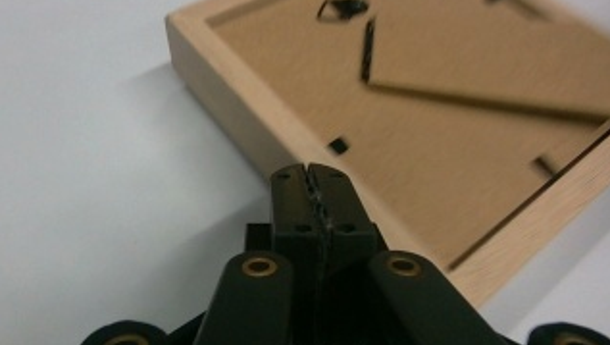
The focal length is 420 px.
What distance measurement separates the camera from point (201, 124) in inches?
5.77

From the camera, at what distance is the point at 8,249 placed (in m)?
0.11

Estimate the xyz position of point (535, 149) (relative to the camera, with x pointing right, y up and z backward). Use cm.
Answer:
(6.4, 0.6, -12.3)

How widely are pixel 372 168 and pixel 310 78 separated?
3.6cm

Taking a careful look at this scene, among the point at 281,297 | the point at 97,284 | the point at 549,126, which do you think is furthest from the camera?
the point at 549,126

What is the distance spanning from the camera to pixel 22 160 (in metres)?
0.13

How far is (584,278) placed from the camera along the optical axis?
133 mm

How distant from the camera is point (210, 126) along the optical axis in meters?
0.15

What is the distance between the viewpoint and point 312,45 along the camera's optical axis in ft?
0.45

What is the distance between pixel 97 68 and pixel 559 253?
0.567 ft

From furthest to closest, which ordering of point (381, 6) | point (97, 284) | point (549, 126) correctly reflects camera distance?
1. point (381, 6)
2. point (549, 126)
3. point (97, 284)

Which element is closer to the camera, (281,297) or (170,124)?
(281,297)

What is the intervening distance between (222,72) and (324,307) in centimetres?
7.3

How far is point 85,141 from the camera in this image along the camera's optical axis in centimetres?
13.7

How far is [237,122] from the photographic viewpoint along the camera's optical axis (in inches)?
5.06

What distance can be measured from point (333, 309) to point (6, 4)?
18.9cm

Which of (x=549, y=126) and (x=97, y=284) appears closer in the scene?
(x=97, y=284)

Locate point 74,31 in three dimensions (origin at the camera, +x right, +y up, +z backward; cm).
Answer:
(-9.5, 5.8, -16.4)

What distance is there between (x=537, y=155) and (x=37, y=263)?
14.5 cm

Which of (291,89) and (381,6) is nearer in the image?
(291,89)

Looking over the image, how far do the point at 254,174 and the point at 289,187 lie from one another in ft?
0.18

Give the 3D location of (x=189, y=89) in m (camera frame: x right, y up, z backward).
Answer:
(-0.044, 0.031, -0.154)

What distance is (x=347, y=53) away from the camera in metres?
0.14
